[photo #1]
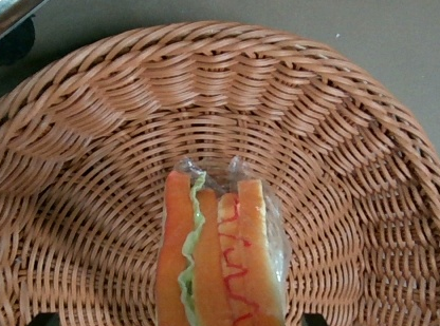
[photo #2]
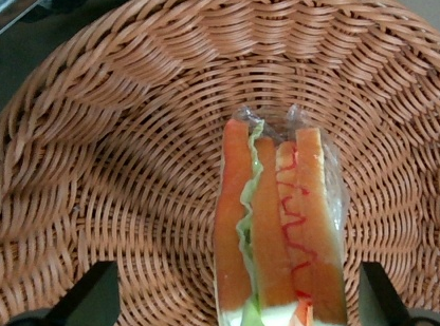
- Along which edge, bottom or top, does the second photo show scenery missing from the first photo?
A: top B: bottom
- B
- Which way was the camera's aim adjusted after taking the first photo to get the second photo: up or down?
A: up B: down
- B
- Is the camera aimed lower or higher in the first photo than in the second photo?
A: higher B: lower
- A
